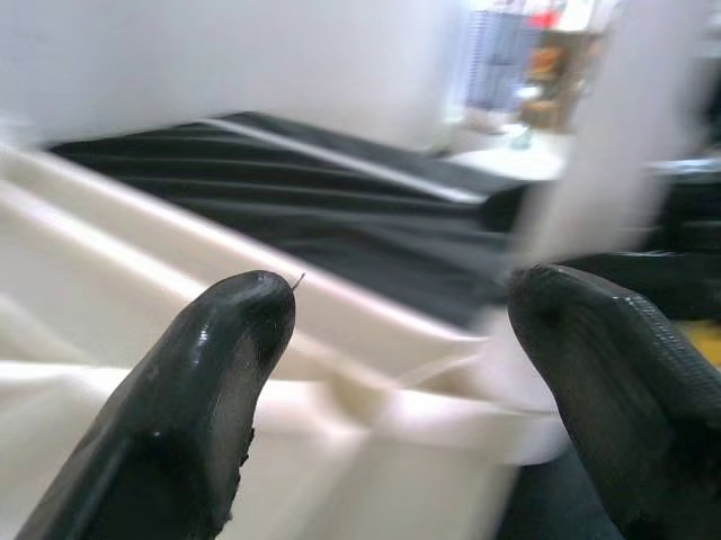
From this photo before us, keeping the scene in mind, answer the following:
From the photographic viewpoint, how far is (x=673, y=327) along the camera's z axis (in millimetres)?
69

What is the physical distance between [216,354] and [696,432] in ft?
0.208

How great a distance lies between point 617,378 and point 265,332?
5.8 centimetres

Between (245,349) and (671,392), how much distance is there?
6.1cm

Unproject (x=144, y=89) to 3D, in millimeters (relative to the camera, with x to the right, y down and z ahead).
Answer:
(-399, -323, 824)

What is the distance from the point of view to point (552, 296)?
0.277ft

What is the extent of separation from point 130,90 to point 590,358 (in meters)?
0.936

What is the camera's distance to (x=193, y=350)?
0.209 ft

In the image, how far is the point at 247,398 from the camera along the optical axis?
7.6cm

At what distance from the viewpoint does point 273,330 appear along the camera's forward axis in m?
0.087

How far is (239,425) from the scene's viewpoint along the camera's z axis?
72 mm

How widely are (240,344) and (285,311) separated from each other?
0.023m

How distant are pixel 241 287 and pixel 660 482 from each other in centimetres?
7.2

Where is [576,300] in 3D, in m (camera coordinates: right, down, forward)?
(0.036, 0.006, 0.077)

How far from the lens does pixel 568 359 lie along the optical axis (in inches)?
3.06

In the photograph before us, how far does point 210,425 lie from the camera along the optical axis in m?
0.061

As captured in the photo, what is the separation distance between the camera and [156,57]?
0.816 metres

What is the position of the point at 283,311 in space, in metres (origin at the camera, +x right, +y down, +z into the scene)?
(-0.016, 0.009, 0.092)
